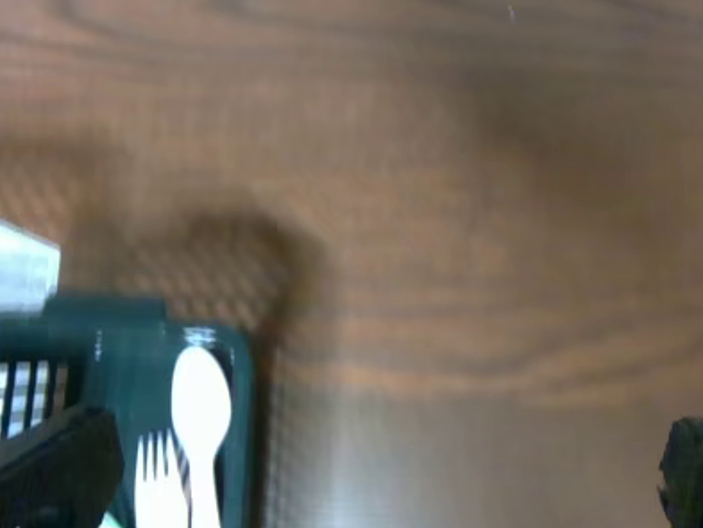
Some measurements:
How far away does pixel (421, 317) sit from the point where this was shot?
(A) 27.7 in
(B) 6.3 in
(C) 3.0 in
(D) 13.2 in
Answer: D
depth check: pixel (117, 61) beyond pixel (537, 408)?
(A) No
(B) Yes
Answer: B
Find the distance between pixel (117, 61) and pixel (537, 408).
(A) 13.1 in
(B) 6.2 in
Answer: A
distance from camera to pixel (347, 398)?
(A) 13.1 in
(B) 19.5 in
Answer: A
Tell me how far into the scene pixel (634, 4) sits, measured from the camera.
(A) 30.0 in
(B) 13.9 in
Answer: B
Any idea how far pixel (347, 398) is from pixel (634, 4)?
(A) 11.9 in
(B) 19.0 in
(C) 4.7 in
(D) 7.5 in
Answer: A
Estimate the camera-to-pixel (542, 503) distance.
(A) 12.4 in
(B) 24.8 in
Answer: A
